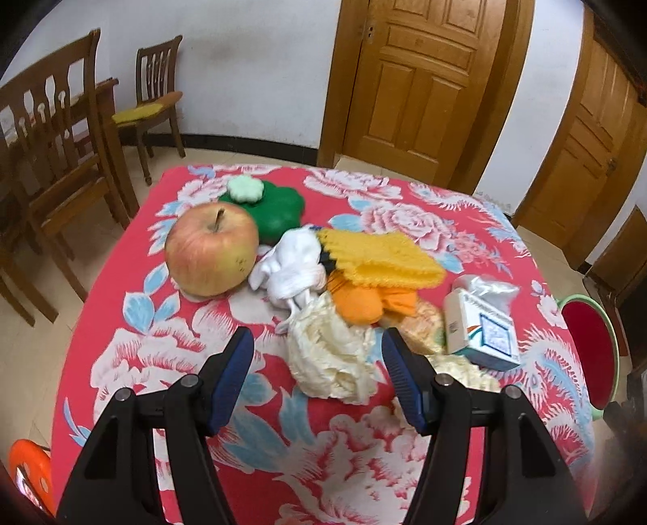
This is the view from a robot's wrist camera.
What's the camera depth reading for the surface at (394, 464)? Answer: Approximately 4.7 inches
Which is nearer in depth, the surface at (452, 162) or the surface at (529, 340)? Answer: The surface at (529, 340)
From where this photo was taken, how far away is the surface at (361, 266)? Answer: Approximately 5.9 inches
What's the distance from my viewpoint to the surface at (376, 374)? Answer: Approximately 6.4 inches
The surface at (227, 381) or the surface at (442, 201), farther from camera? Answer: The surface at (442, 201)
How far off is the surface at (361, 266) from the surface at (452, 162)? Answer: Approximately 64.1 inches
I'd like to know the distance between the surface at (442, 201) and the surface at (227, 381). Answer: Approximately 14.4 inches
